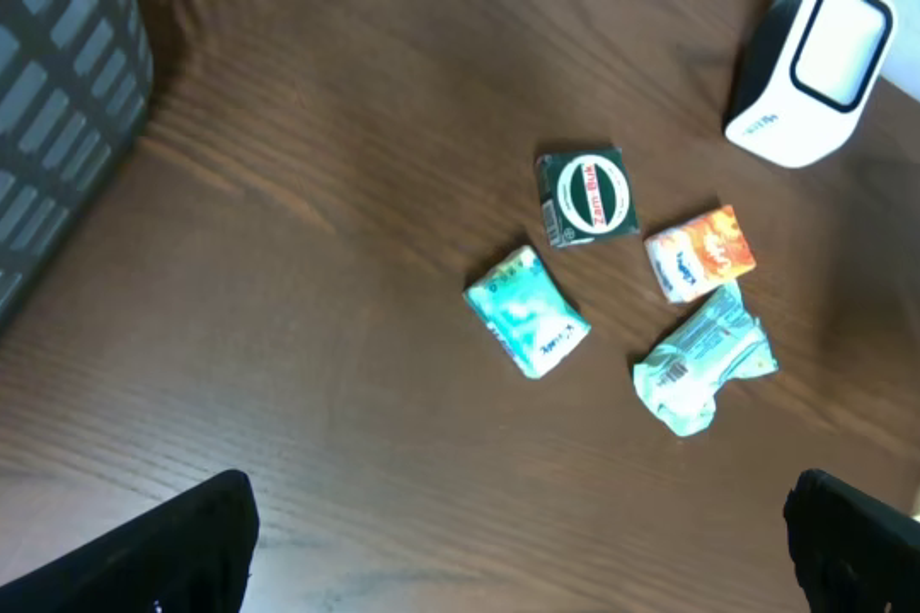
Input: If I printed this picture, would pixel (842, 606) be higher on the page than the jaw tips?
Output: No.
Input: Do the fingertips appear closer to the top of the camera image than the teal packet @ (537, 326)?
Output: No.
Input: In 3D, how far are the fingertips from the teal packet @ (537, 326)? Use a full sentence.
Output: Measured from the fingertips, the teal packet @ (537, 326) is 266 millimetres away.
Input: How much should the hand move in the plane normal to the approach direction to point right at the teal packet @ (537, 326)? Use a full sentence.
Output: The alignment correction needed for the teal packet @ (537, 326) in the gripper's frame is 14 millimetres right and 97 millimetres down.
